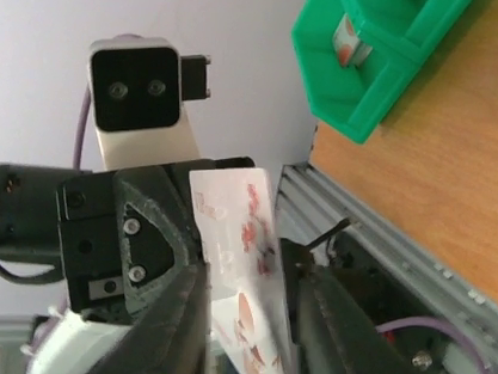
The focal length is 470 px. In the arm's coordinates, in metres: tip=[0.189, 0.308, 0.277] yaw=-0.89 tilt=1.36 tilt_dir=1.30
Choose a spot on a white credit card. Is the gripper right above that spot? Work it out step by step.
White credit card: at (235, 284)
Spot straight below the gripper: right of the image
Error right in the image ≈ -0.026 m
Error up in the image ≈ 0.004 m
Image right, in the arm's axes = (cos(yaw), sin(yaw)) = (cos(-0.89), sin(-0.89)) = (0.629, -0.777)
Image up, in the arm's axes = (-sin(yaw), cos(yaw)) = (0.777, 0.629)
Move = error right × image right + error up × image up = -0.026 × (0.629, -0.777) + 0.004 × (0.777, 0.629) = (-0.013, 0.023) m
New position = tip + move = (0.189, 0.308) + (-0.013, 0.023) = (0.176, 0.331) m
Length of the move = √((-0.013)² + 0.023²) = 0.026 m
Lined up (within 0.02 m)? 0.026 ≥ 0.02, so no
